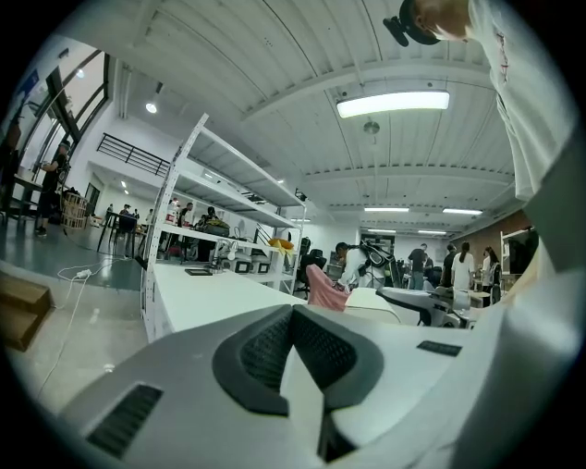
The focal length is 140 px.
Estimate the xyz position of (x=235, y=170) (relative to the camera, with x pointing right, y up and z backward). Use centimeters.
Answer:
(-68.0, 75.3, -148.6)

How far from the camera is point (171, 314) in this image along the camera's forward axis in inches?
11.09

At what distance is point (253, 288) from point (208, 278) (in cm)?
27.0

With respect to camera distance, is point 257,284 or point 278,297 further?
point 257,284

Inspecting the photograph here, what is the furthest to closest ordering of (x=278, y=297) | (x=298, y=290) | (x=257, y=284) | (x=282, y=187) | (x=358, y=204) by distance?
1. (x=358, y=204)
2. (x=298, y=290)
3. (x=282, y=187)
4. (x=257, y=284)
5. (x=278, y=297)

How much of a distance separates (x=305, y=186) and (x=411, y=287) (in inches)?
159.74

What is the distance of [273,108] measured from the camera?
4.334ft

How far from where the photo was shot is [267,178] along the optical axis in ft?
4.998

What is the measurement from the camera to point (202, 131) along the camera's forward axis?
0.827 metres

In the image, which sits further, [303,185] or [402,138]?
[303,185]

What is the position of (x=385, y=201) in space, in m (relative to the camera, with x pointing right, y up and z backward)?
(2.670, 0.953, -3.524)

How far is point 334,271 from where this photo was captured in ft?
16.400

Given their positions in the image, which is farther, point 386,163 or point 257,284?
point 386,163

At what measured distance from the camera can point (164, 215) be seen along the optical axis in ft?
2.323

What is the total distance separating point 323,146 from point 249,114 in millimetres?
1280

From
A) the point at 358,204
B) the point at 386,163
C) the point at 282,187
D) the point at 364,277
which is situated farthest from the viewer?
the point at 358,204

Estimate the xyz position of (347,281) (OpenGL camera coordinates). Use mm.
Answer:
(601, -526, -1453)

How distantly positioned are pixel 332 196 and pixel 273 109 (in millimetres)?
3006

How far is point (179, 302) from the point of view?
363mm

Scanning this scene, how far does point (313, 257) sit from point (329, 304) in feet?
4.573

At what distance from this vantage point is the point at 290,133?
1.929 metres

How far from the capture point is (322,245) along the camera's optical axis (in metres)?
5.113

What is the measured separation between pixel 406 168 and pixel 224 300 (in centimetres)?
316.9
